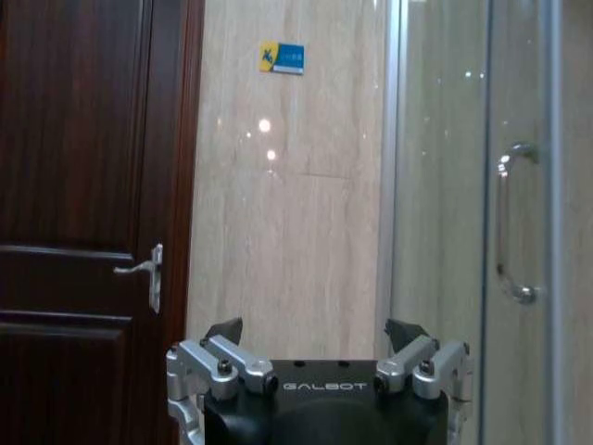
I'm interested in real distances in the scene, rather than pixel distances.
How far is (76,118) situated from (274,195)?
0.634 metres

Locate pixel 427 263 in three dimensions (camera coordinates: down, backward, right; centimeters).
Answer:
(7.1, -81.5, 34.7)

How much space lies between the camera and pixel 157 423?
882mm

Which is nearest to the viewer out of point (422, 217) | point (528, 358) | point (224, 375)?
point (224, 375)

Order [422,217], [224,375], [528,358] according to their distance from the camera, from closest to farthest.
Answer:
1. [224,375]
2. [528,358]
3. [422,217]

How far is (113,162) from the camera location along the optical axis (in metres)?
0.902

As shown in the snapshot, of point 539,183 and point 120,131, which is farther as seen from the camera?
point 120,131

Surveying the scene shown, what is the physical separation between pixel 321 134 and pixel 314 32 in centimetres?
22.0

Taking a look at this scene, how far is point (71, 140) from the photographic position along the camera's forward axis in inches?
35.35

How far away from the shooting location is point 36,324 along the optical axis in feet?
2.880

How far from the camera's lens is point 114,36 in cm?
91.5

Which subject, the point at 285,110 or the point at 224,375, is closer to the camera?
the point at 224,375

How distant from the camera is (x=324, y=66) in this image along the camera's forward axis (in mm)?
849

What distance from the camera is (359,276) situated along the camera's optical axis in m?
0.832

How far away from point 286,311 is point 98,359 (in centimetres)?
57.4

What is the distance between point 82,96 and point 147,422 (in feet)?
2.484

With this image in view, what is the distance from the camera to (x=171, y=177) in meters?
0.799

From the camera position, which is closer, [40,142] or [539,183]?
[539,183]

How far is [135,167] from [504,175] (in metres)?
0.921

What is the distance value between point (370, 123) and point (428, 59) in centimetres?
20.2

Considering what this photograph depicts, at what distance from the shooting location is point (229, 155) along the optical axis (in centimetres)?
82.4

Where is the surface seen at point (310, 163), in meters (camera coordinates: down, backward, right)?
(-0.135, -0.836, 0.032)

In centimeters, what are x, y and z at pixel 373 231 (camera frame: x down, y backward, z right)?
(0.5, -83.9, 20.7)
